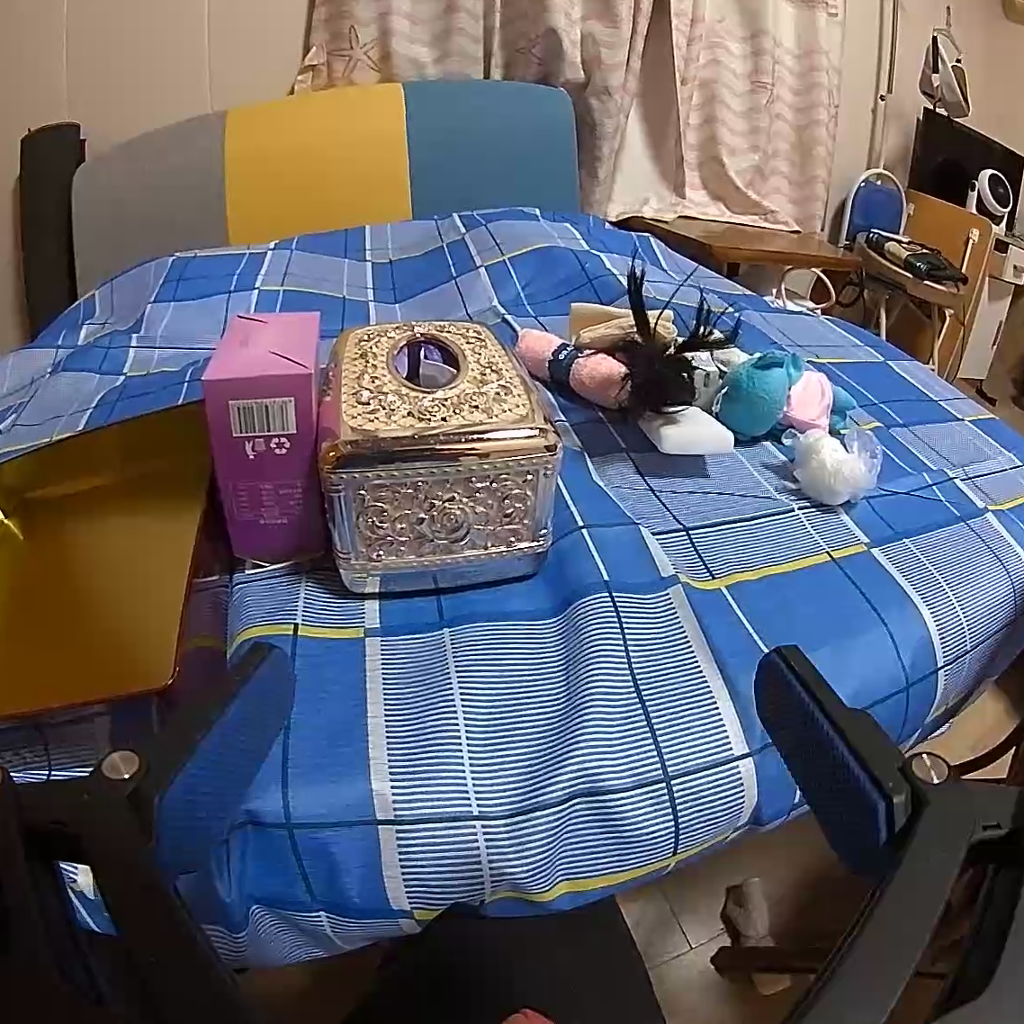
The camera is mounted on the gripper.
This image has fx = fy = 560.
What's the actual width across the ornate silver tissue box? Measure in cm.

The real-world width of the ornate silver tissue box is close to 11.8 cm.

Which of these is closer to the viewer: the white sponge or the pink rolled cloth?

Between the white sponge and the pink rolled cloth, the one that comes first in depth is the white sponge.

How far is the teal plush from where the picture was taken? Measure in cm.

The teal plush lies at roughly 42.8 cm from the camera.

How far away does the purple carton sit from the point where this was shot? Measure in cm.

The estimated depth of the purple carton from the camera is 26.6 cm.

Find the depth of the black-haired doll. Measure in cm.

The depth at the black-haired doll is 42.4 cm.

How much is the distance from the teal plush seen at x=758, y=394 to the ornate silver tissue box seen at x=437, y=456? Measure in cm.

Going straight from the teal plush to the ornate silver tissue box covers 29.7 cm.

